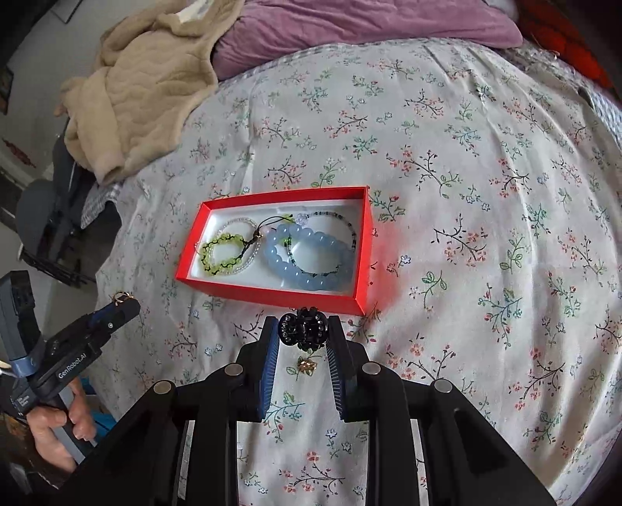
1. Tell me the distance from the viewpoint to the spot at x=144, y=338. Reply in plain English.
The spot at x=144, y=338 appears at a camera distance of 280 millimeters.
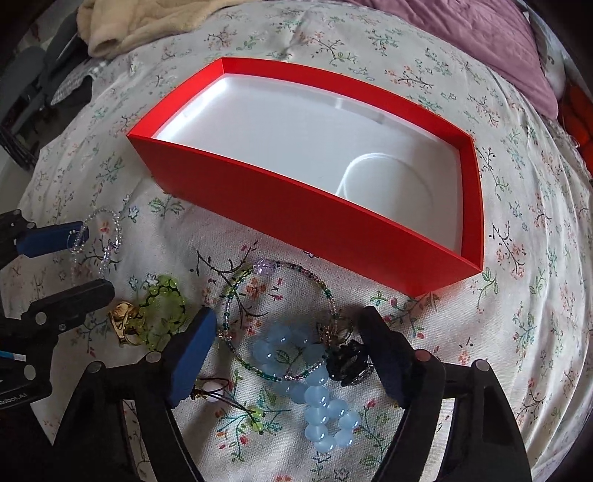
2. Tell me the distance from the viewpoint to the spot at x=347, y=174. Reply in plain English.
The spot at x=347, y=174 appears at a camera distance of 106 millimeters.
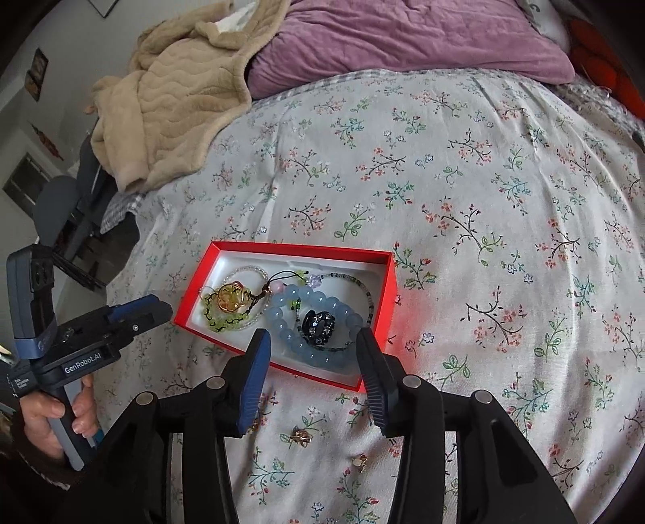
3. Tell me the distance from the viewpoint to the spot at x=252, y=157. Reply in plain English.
The spot at x=252, y=157 appears at a camera distance of 356 millimeters.
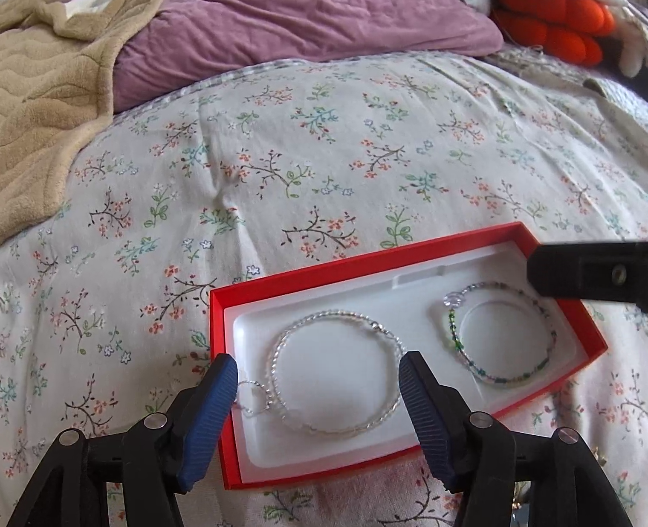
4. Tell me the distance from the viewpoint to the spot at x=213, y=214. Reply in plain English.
The spot at x=213, y=214 appears at a camera distance of 256 millimeters.
